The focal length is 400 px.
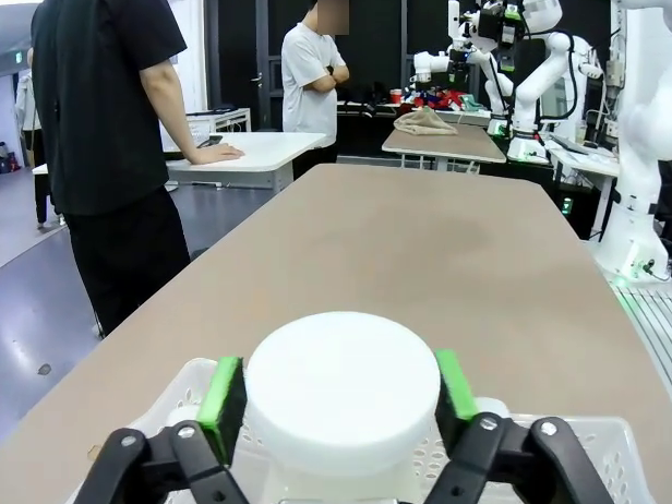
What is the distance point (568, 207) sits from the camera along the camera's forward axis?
250.1 cm

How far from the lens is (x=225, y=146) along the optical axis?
3.867ft

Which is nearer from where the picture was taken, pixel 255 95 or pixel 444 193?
pixel 444 193

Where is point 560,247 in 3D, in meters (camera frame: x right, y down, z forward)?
(0.369, -0.009, 0.580)

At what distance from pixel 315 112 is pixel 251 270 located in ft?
5.945

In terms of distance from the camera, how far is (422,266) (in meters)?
0.525

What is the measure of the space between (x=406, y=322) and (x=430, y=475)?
20.8 cm

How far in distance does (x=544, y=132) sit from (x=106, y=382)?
277.6 centimetres

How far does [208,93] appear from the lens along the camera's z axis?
537.7 centimetres

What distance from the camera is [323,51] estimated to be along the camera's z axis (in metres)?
1.993

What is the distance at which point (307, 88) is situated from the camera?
2.030 metres

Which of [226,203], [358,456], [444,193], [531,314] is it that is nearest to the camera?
[358,456]

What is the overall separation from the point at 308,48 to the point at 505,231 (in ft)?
5.627

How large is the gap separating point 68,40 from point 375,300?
3.138 ft

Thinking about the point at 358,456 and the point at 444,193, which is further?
the point at 444,193

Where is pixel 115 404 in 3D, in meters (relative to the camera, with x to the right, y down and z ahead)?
(-0.195, 0.133, 0.292)

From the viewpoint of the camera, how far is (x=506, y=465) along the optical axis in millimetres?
88

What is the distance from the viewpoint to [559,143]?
2060mm

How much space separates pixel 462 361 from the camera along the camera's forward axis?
35.2 centimetres

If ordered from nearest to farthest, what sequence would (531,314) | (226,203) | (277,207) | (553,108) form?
(531,314) < (277,207) < (553,108) < (226,203)

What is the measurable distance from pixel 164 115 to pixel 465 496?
110.3 centimetres

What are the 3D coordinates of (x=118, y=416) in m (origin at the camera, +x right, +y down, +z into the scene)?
(-0.186, 0.139, 0.280)
